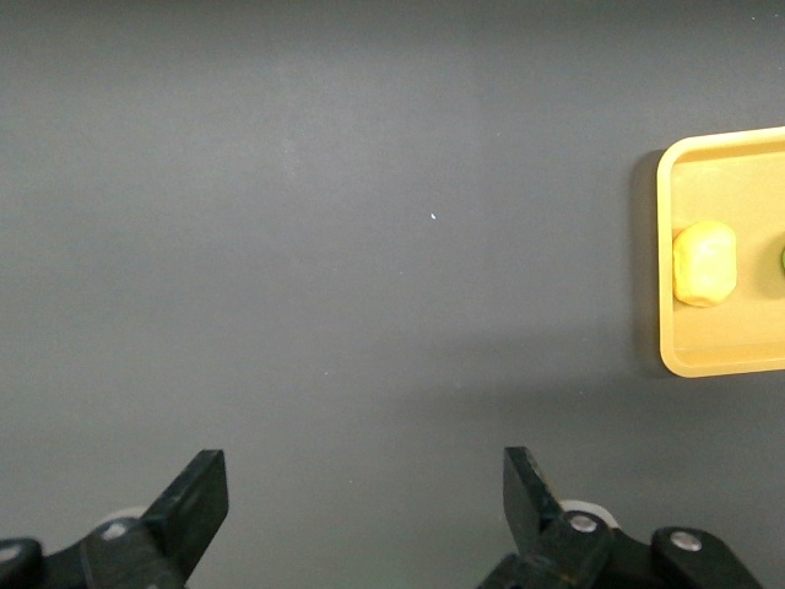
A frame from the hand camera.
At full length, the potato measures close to 9.2 cm.
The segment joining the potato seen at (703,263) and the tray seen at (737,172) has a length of 12.2 cm.
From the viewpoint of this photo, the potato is 49.2 cm away.
